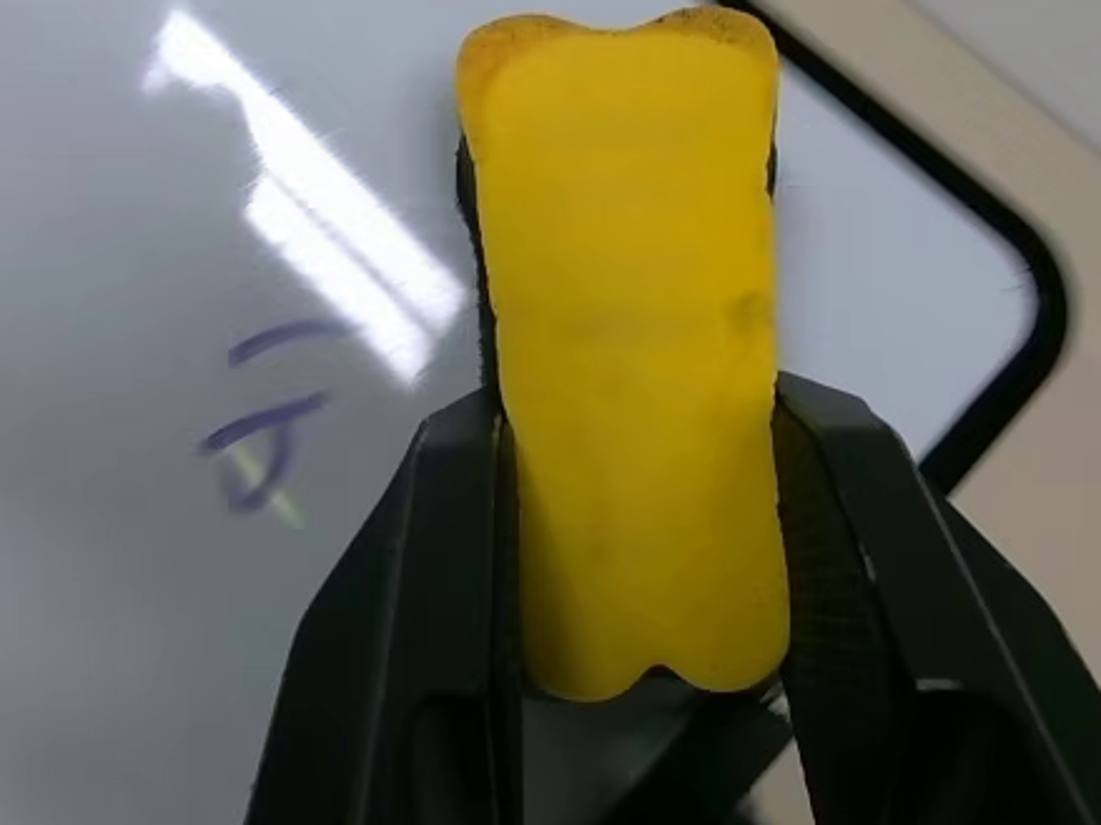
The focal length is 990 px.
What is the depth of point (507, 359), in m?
0.092
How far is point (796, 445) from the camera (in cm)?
8.5
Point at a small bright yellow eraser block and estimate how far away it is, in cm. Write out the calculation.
Position in the image: (618, 141)
Edge pixels: (615, 30), (643, 673)
Size in pixels = √((643 − 615)² + (673 − 30)²) = 644 px
Physical size ≈ 6.1 cm
Depth = focal length × physical size / size in pixels = 990 × 6.1 / 644 = 9.4 cm
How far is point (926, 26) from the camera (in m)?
0.138
